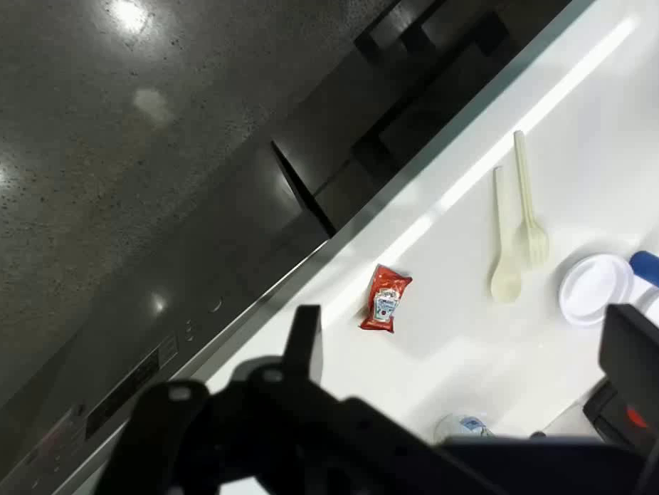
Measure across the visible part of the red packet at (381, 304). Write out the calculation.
Real size ~ 6.4 cm
Edges: (372, 330), (394, 270)
Apparent size = sqrt((394 - 372)**2 + (330 - 270)**2) = 64 px
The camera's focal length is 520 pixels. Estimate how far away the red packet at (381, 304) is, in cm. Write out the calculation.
Distance from the camera = focal length * real size / apparent size = 520 * 6.4 / 64 = 52.0 cm
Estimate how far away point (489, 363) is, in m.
0.594
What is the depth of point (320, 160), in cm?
74.7
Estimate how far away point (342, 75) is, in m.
1.049
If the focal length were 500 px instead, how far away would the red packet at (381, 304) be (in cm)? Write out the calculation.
Distance from the camera = focal length * real size / apparent size = 500 * 6.4 / 64 = 50.0 cm
